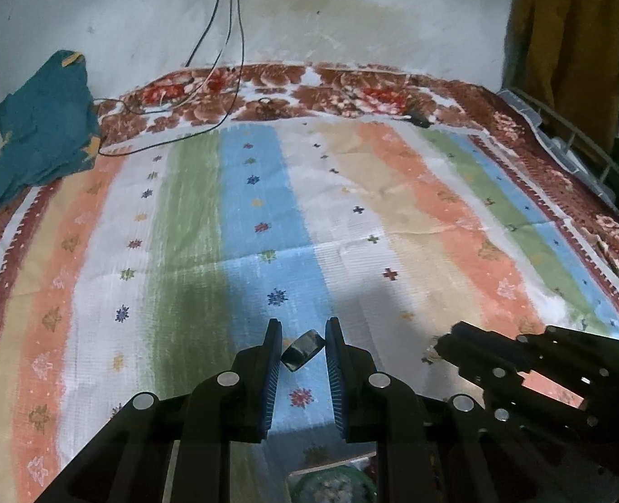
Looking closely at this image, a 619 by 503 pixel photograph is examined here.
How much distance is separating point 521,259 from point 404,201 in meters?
0.242

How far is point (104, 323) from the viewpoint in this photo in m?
0.253

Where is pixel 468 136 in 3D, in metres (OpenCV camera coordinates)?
(0.506, -0.370, 0.727)

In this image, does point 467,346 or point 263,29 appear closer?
point 467,346

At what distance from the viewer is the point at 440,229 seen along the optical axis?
0.404 meters

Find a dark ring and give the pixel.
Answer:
(304,349)

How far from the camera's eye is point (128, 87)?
0.667 meters

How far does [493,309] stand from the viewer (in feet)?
1.035

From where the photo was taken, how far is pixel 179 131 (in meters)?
0.568

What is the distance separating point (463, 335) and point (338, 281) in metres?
0.193

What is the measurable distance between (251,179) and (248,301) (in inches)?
9.20

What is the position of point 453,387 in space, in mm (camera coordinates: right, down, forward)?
(155, 144, 243)

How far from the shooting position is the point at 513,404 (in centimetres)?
8.6

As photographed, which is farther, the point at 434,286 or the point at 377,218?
the point at 377,218

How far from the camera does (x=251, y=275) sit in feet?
1.075

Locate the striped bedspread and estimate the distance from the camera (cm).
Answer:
[252, 214], 39.7 cm

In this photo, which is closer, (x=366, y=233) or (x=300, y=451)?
(x=300, y=451)

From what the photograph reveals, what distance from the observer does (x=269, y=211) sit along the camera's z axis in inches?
15.84

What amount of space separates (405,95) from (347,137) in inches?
15.11
